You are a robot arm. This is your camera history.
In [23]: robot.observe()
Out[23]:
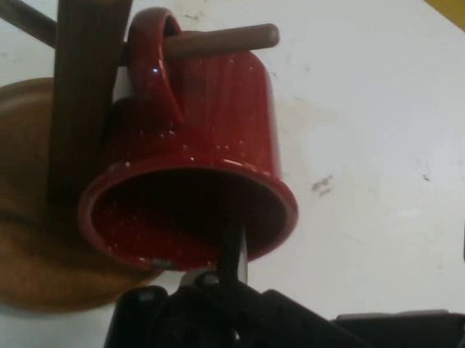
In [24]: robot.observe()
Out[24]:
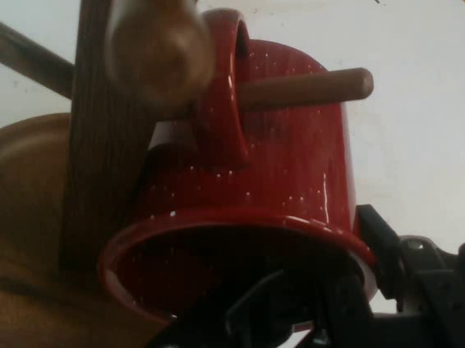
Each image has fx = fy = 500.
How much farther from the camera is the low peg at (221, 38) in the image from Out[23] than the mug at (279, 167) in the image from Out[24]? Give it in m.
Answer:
0.055 metres
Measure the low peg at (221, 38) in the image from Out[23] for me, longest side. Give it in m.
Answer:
0.047 metres
